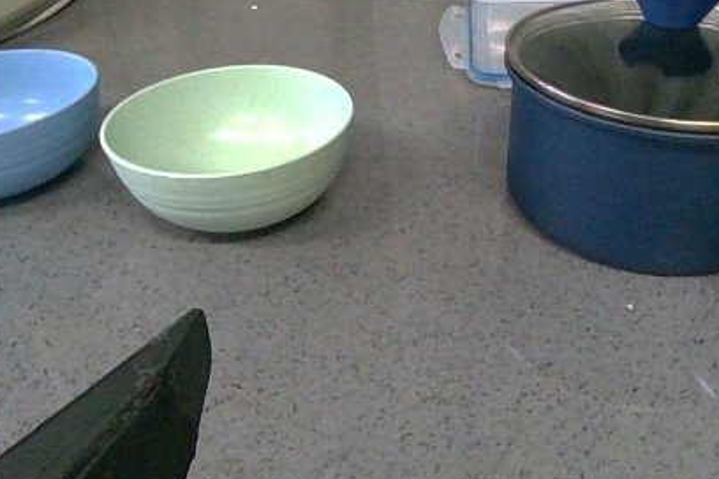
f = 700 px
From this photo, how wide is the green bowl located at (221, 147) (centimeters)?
Something like 12 centimeters.

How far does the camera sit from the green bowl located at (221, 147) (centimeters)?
43 centimeters, roughly.

